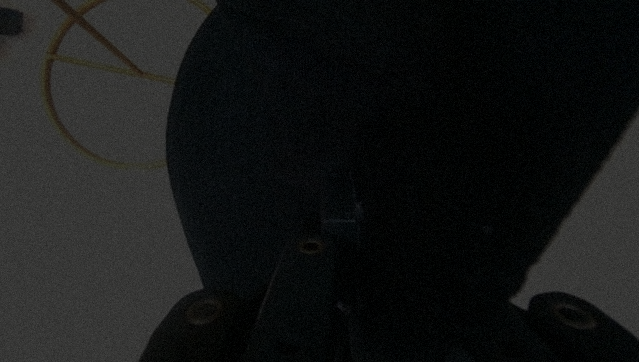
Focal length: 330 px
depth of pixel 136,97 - 10.8 inches.
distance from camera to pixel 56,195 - 10.4 inches.
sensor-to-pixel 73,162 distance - 10.5 inches.
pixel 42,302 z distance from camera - 10.0 inches.
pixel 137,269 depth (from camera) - 10.3 inches.
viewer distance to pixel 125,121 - 10.7 inches.
